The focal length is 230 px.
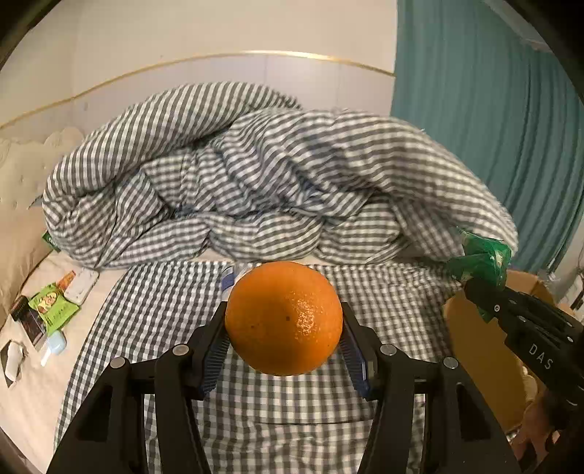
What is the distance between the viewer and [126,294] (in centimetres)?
38.1

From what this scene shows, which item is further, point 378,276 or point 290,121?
point 378,276

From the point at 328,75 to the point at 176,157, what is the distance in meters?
1.00

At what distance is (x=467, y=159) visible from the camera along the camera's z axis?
1257mm

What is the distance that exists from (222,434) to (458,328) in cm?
39.7

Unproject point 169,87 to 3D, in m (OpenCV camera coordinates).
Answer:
(-0.629, -0.898, 0.882)

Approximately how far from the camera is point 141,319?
351 millimetres

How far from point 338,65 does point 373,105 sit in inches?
12.05

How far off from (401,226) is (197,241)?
17.00 inches

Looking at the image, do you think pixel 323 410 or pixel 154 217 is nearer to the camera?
pixel 323 410

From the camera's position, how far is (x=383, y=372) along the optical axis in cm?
6.6

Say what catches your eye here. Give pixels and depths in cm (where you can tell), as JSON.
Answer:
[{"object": "green packet", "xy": [53, 305]}, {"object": "dark booklet", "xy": [27, 319]}, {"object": "checked sheet", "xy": [153, 303], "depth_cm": 38.4}, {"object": "cardboard box", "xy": [475, 350]}, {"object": "green sachet", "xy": [482, 259]}]

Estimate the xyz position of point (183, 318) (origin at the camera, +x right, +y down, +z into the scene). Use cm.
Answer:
(-18.4, 12.4, 37.0)

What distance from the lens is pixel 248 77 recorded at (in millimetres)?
912

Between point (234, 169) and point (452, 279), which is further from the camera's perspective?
point (452, 279)

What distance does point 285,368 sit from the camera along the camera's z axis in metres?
0.09

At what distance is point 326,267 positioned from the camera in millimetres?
481

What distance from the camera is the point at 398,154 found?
0.33 m
